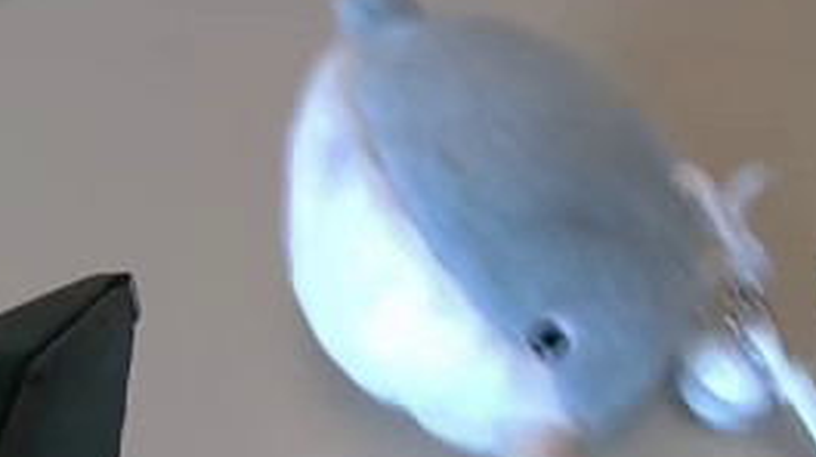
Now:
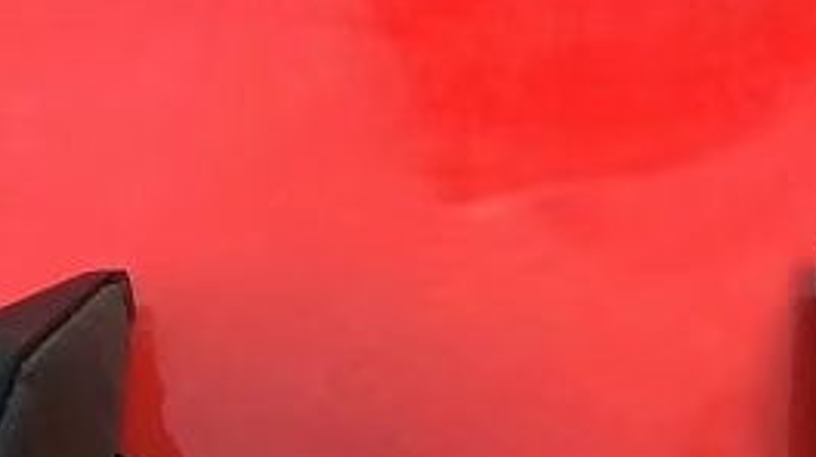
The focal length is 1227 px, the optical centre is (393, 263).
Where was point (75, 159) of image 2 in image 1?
out of view
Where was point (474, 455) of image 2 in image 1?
out of view
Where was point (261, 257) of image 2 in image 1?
out of view
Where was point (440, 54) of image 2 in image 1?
out of view
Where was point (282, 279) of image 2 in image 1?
out of view
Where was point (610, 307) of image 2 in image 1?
out of view
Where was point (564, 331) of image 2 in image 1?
out of view
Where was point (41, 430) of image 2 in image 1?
on the gripper
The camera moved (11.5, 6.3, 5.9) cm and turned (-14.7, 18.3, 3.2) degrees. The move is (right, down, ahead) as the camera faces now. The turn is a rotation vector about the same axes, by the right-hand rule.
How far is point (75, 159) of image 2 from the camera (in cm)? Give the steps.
In image 1: out of view, so can't triangulate
Depth by eye ≈ 13.8 cm
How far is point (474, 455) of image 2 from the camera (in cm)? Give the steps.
In image 1: out of view, so can't triangulate
Depth by eye ≈ 12.0 cm
